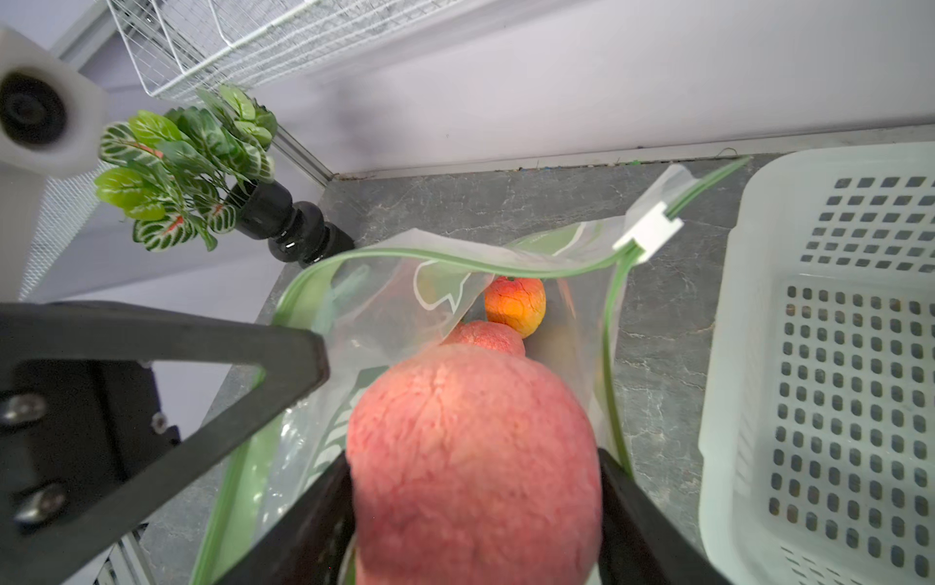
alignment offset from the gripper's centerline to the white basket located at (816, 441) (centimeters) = 25 to the right, 11 down
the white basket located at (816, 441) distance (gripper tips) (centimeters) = 29
